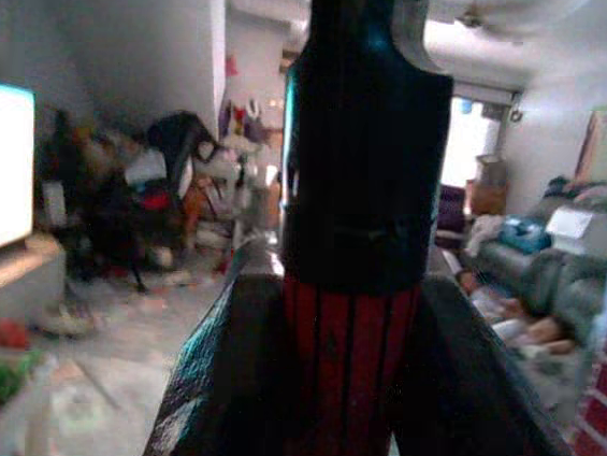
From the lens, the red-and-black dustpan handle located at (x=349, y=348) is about 65 millimeters away.
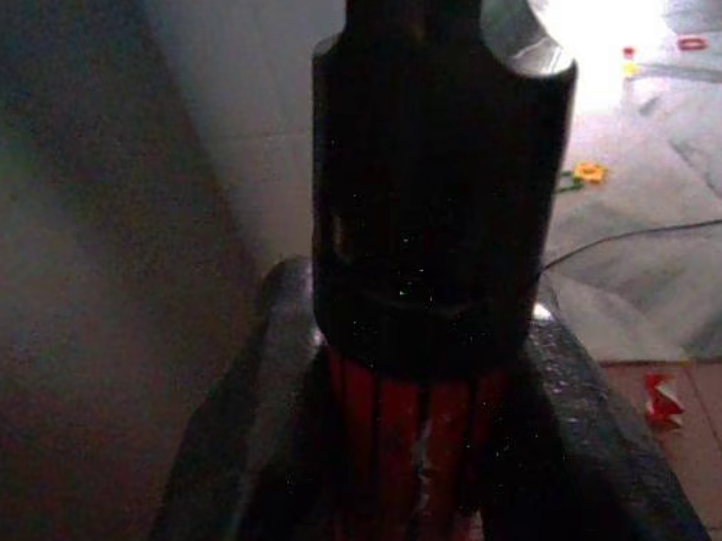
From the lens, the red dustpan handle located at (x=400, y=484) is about 71 millimeters away.
